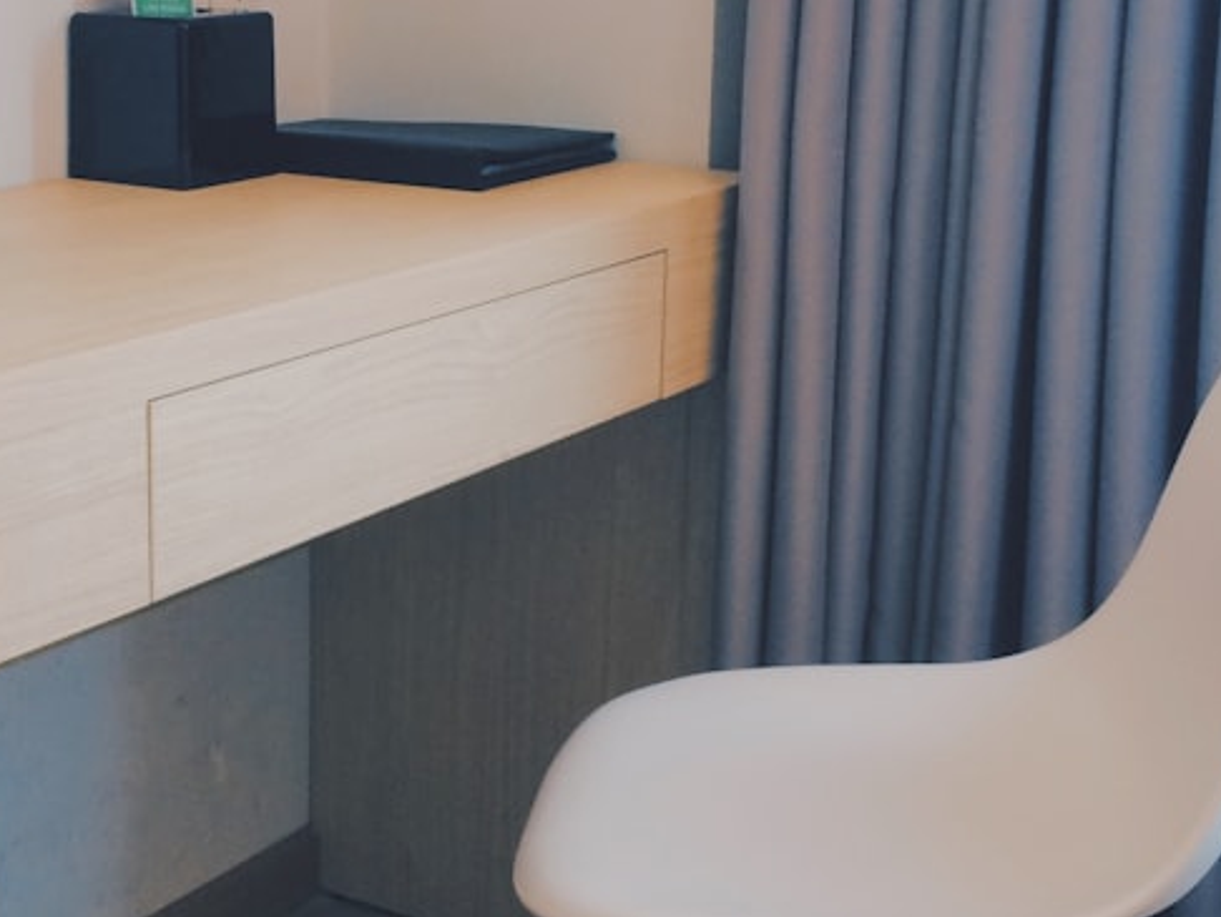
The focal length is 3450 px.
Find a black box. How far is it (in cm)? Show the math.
Position in the image: (172, 99)
Edges: (71, 101), (270, 94)
Size in the image = √((270 - 71)² + (101 - 94)²) = 199 px
Physical size ≈ 17.0 cm
Depth = focal length · physical size / size in the image = 3450 · 17.0 / 199 = 294.7 cm
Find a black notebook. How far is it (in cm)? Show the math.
Position in the image: (435, 151)
Edges: (277, 149), (611, 154)
Size in the image = √((611 - 277)² + (154 - 149)²) = 334 px
Physical size ≈ 29.0 cm
Depth = focal length · physical size / size in the image = 3450 · 29.0 / 334 = 299.6 cm
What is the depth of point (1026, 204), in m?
2.84
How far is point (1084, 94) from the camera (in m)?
2.79
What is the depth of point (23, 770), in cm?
303.0
